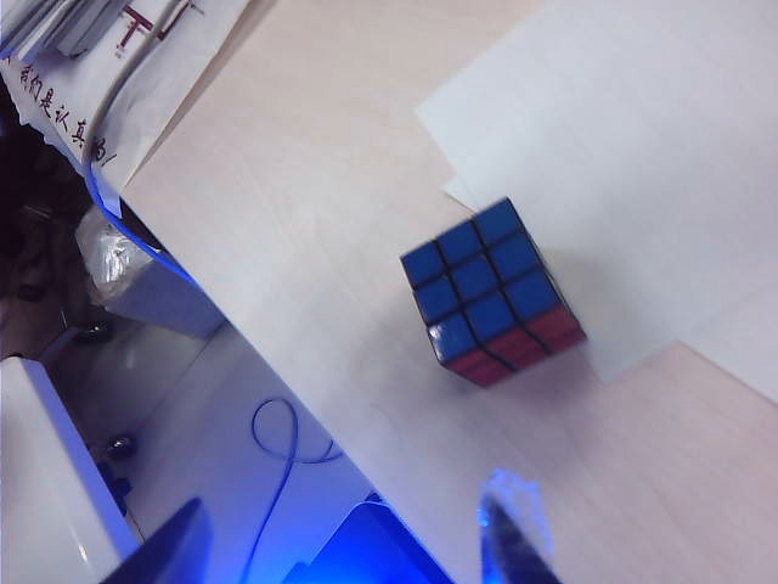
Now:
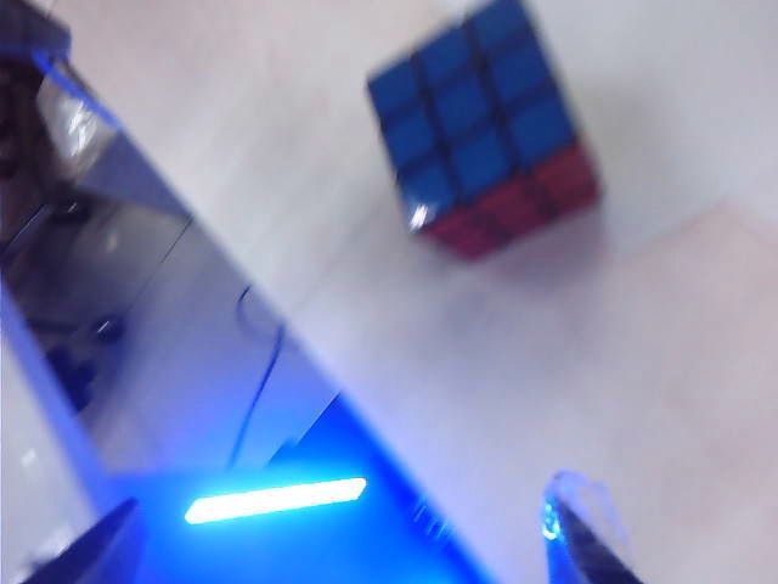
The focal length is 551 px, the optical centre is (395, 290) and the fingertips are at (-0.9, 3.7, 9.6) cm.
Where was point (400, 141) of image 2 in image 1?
[427, 299]
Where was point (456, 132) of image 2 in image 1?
[469, 298]
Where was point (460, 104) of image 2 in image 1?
[471, 278]
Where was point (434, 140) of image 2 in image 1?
[454, 303]
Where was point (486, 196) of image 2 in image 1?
[495, 340]
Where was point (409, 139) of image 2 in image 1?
[434, 299]
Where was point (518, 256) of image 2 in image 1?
[521, 383]
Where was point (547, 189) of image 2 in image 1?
[541, 335]
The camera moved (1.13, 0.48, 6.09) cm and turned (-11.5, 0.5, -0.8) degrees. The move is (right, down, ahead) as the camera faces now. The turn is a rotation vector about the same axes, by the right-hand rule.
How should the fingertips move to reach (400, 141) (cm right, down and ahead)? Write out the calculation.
In image 1: (427, 299)
Lens distortion: small
Without the rotation = (427, 299) rotated by (11.5, -0.5, 0.8) degrees = (423, 188)
Shift in y = 188 - 141 = 47 px
Pixels from centre = 188 - 290 = -102 px
Depth = (focal length · move down - pixels from centre · move ahead) / shift = (551 · 0.48 - (-102) · 6.09) / 47 = (264.48 - (-621.18)) / 47 = 885.66 / 47 = 18.8 cm
Right of the camera = (x - centre x) · depth / focal length = (400 - 395) · 18.8 / 551 = 0.2 cm
Down from the camera = (y - centre y) · depth / focal length = (141 - 290) · 18.8 / 551 = -5.1 cm
From the fingertips = (right, down, depth) - fingertips = (0.2, -5.1, 18.8) - (-0.9, 3.7, 9.6) = (1.1, -8.8, 9.2) cm
Between the fingers? no
